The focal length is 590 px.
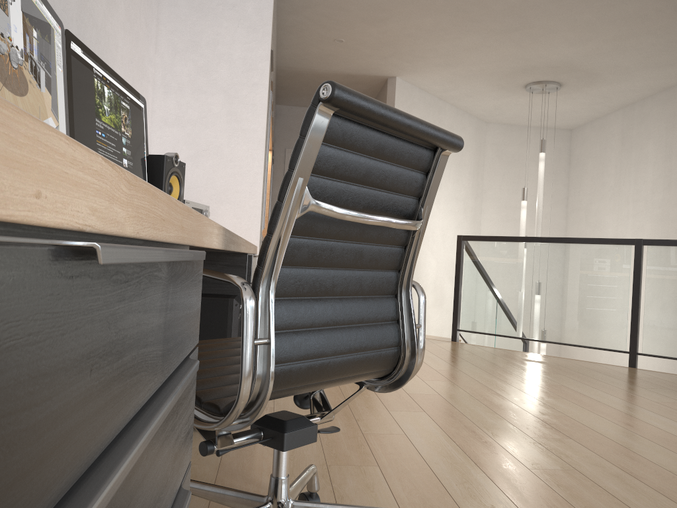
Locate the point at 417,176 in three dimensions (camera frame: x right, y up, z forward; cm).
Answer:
(17, 17, 128)

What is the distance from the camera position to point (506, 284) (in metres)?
5.23

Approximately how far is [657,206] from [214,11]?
5.15 m

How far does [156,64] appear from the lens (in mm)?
3099

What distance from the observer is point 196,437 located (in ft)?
7.28

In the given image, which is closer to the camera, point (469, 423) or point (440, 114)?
point (469, 423)

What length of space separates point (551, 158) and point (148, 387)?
8400 mm

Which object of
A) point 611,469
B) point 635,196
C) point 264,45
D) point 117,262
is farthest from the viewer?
point 635,196

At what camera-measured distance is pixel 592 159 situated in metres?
7.58

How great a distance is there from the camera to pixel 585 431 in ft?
8.59

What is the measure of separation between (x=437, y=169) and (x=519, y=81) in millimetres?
5454

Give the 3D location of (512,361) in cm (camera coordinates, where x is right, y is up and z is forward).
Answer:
(134, -83, 451)

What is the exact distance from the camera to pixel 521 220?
626cm

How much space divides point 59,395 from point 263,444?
104 centimetres

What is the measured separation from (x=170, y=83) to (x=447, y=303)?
16.6 ft

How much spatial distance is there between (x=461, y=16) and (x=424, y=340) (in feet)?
13.1

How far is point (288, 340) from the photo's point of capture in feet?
3.51

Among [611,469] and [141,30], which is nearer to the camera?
[611,469]

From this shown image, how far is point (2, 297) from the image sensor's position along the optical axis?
20 cm

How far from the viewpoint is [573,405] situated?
3118 millimetres

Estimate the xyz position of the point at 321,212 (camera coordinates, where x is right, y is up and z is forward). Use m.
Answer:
(-0.03, 0.07, 1.02)

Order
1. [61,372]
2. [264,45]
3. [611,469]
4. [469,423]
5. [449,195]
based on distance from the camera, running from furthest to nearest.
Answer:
[449,195], [264,45], [469,423], [611,469], [61,372]

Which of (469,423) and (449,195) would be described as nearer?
(469,423)
